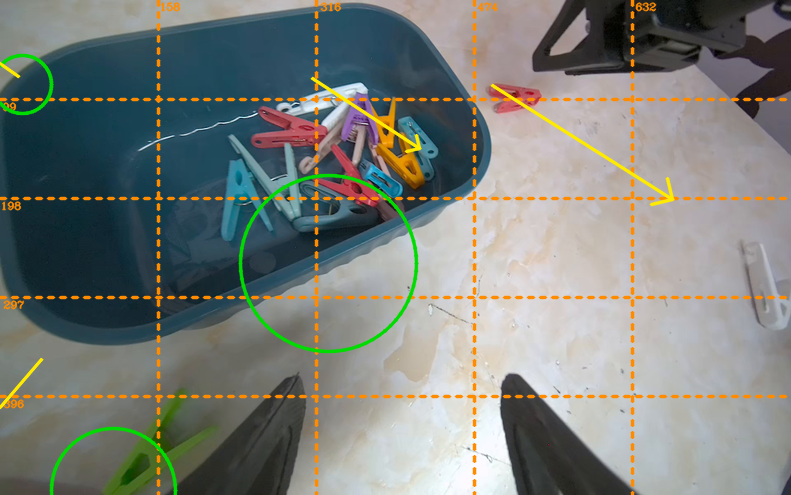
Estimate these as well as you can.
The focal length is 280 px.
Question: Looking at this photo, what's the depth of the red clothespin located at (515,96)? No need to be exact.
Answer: Roughly 29 centimeters

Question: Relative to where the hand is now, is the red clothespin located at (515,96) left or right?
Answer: Right

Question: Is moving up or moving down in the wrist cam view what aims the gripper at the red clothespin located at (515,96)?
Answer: Up

